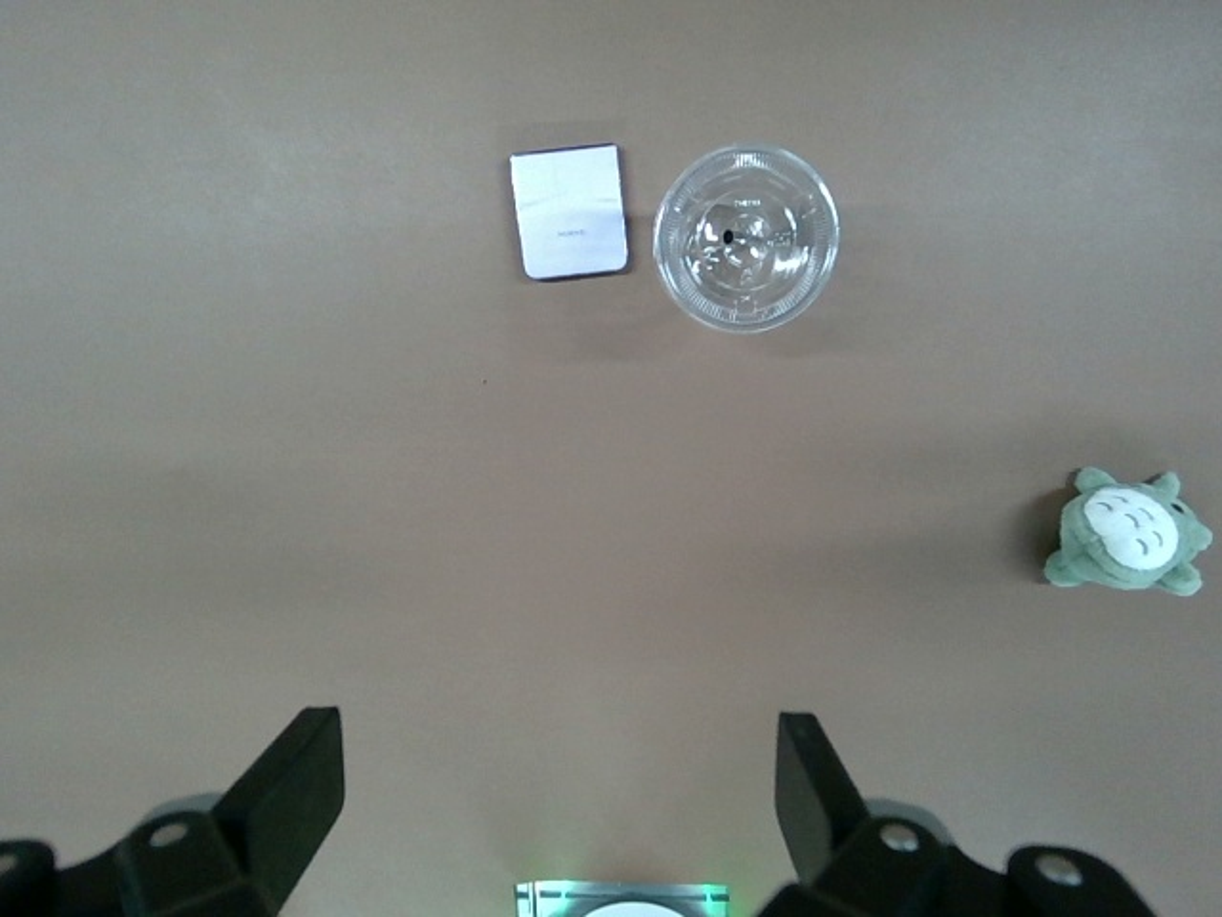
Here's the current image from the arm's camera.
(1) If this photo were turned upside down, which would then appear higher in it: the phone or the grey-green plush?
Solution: the grey-green plush
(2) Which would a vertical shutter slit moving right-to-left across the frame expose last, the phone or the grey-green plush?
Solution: the phone
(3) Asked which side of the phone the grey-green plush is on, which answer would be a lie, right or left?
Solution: left
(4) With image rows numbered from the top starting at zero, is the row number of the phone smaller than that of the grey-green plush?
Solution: yes
